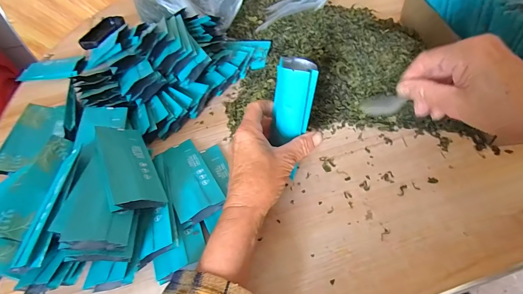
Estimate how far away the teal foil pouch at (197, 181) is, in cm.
36.2
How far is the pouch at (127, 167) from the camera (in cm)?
34.6
